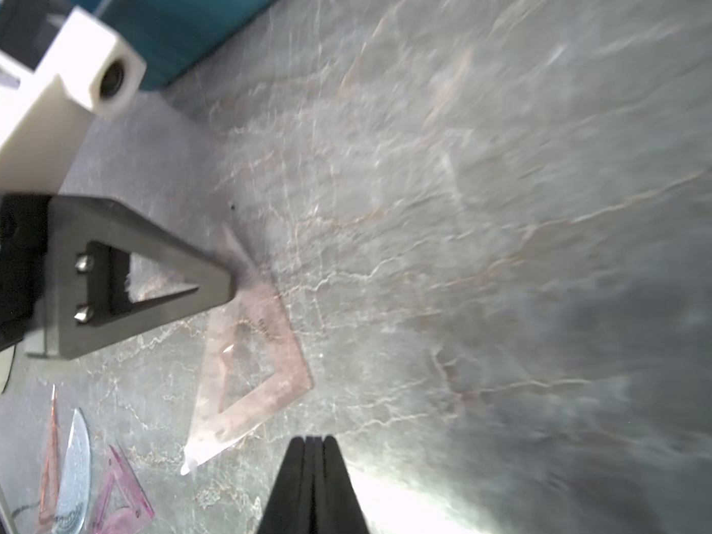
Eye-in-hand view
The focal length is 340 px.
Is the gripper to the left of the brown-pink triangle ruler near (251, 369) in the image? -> no
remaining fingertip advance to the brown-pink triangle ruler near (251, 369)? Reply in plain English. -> Ignoring sideways offset, the brown-pink triangle ruler near (251, 369) is ahead of the fingertips along the gripper's pointing direction by 7.4 centimetres.
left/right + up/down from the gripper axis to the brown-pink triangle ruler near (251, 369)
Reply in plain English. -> Aligning the claw with the brown-pink triangle ruler near (251, 369) in the tool frame takes 3.1 centimetres left and 3.8 centimetres down.
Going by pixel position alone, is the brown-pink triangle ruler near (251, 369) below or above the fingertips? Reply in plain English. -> The brown-pink triangle ruler near (251, 369) appears above the fingertips in the frame.
